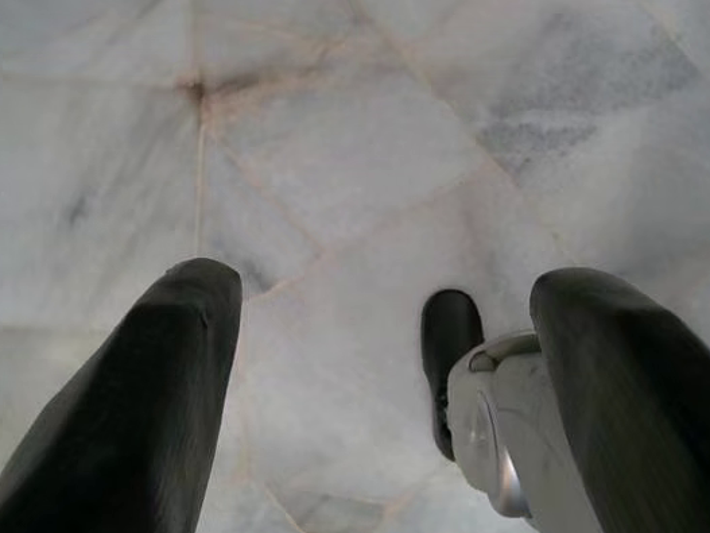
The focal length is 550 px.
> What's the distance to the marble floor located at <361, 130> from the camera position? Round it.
Depth: 65 cm.
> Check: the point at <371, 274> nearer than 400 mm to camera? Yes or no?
No
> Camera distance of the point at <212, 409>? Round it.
8 cm.
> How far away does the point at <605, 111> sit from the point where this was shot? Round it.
It's 63 cm away.
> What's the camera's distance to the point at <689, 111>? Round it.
Its depth is about 63 cm.
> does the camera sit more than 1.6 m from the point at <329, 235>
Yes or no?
No
